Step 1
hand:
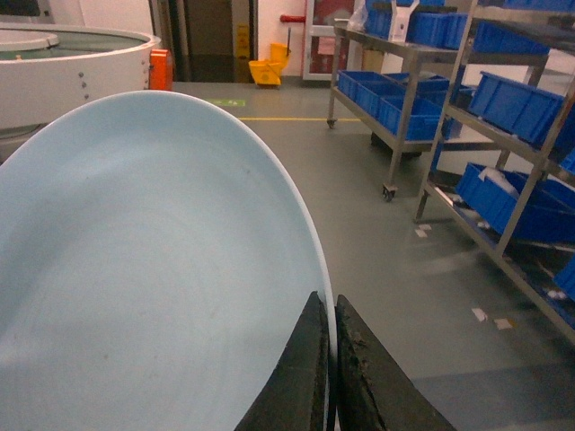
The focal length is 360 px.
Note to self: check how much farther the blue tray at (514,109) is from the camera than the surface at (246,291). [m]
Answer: 1.30m
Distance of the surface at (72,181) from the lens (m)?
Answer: 0.15m
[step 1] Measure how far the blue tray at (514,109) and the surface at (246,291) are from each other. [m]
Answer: 1.65m
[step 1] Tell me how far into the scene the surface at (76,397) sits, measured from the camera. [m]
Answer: 0.13m
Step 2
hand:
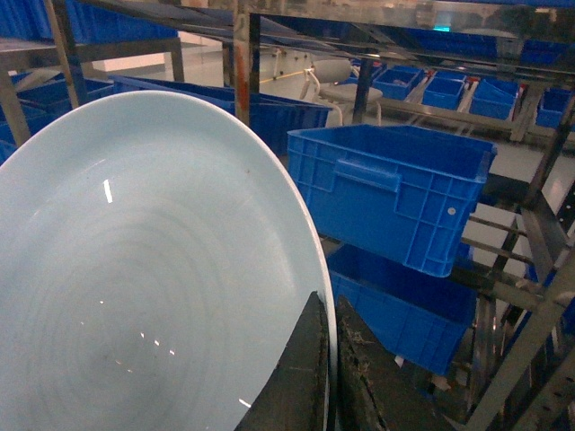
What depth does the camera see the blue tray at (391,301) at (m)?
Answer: 0.94m
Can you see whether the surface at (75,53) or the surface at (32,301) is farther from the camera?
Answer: the surface at (75,53)
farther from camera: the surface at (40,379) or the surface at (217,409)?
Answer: the surface at (40,379)
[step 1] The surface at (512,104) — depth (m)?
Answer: 1.42m
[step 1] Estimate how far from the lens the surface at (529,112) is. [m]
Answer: 1.34m
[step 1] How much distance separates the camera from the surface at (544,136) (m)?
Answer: 1.31m
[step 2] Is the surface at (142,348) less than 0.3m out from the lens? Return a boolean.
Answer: true
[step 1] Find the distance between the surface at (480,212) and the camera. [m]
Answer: 1.69m
